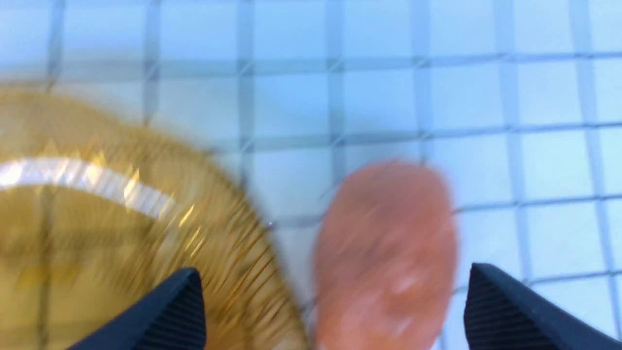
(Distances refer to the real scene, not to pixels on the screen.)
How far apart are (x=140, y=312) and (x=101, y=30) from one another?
190mm

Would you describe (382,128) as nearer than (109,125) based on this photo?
No

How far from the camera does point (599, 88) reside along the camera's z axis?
25.3cm

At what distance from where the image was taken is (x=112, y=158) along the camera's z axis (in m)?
0.19

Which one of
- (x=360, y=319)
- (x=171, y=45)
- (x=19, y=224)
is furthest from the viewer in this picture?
(x=171, y=45)

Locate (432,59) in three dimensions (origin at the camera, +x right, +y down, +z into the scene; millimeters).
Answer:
(62, -68, 245)

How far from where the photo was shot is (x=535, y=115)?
24.7 cm

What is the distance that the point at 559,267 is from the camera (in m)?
0.24

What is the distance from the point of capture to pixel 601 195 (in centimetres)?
24.4

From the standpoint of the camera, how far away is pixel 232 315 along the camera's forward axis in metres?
0.21

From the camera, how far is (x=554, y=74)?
251 millimetres

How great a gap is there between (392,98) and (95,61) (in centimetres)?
15.6

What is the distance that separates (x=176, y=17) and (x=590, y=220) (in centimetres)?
24.8

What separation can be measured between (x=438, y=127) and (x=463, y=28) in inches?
2.35

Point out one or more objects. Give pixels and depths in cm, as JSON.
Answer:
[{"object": "amber plate", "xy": [97, 234], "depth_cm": 21.2}]

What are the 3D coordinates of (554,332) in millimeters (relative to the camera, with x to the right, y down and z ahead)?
(42, 27, 80)

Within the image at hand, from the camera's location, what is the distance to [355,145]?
234mm

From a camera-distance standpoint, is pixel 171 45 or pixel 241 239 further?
pixel 171 45
